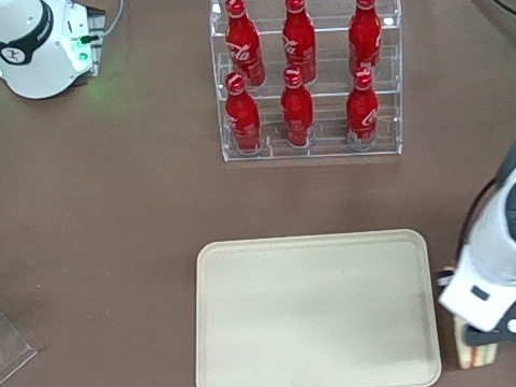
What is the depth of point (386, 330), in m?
1.10
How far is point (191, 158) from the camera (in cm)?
124.4
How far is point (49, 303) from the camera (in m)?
1.15
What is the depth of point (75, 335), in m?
1.13
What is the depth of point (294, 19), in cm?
106.3
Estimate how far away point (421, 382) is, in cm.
106.7
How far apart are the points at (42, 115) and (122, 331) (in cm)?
46.1
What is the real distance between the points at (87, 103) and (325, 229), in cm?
51.7
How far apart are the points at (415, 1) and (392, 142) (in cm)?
31.2
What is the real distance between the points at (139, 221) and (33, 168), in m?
0.23
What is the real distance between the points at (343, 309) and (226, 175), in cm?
32.3
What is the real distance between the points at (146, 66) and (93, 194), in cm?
27.8
